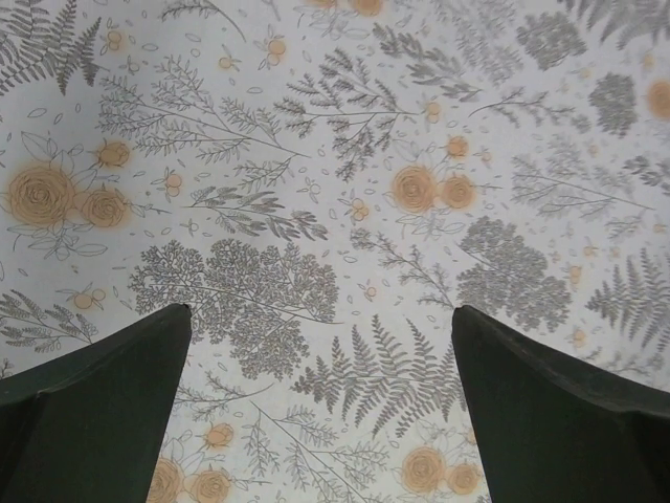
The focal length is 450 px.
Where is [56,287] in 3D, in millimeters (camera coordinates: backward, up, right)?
(-307, -25, -194)

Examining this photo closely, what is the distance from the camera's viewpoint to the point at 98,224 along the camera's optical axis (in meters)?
0.315

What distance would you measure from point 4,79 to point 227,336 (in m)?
0.234

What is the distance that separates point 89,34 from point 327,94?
0.176m

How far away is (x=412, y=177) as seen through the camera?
1.243 ft

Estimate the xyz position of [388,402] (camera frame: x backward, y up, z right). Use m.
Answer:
(-0.371, -0.125, 0.044)

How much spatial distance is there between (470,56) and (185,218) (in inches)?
10.96

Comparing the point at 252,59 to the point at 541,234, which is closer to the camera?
the point at 252,59

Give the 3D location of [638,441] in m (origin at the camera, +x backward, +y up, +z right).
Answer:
(-0.062, -0.026, 0.042)

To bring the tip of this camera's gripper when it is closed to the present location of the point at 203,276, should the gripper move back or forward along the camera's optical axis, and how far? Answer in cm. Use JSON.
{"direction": "forward", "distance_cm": 18.5}

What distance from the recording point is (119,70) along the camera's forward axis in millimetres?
319

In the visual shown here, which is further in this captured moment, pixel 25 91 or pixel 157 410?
pixel 25 91

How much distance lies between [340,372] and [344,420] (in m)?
0.039

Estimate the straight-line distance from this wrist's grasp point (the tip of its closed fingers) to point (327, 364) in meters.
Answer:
0.220

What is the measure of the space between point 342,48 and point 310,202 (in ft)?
0.420

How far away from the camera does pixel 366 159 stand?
368 mm

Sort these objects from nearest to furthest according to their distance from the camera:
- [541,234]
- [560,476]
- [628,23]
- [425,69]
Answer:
[560,476]
[425,69]
[541,234]
[628,23]

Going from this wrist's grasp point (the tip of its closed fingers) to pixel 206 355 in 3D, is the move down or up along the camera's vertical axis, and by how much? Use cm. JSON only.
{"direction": "down", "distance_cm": 5.7}

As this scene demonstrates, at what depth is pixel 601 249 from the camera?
16.94 inches

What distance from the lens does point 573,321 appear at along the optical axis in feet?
1.381

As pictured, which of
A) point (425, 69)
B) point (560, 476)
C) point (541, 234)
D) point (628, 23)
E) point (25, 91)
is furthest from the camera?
point (628, 23)

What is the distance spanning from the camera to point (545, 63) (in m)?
0.415

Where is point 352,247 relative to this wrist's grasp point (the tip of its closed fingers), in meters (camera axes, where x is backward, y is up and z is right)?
(-0.215, 0.024, 0.018)

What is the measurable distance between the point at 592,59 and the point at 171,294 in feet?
1.425

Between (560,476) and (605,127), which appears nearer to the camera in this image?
(560,476)

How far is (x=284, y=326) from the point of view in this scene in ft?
1.145

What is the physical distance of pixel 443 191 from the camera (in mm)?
386
